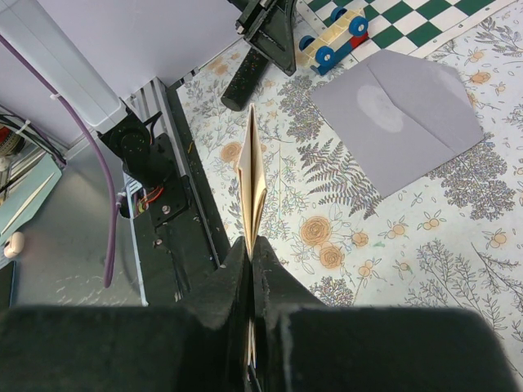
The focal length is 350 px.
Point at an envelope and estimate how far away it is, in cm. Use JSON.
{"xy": [394, 105], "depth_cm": 47.3}
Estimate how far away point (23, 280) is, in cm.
69.6
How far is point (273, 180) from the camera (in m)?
0.513
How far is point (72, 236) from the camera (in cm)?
68.6
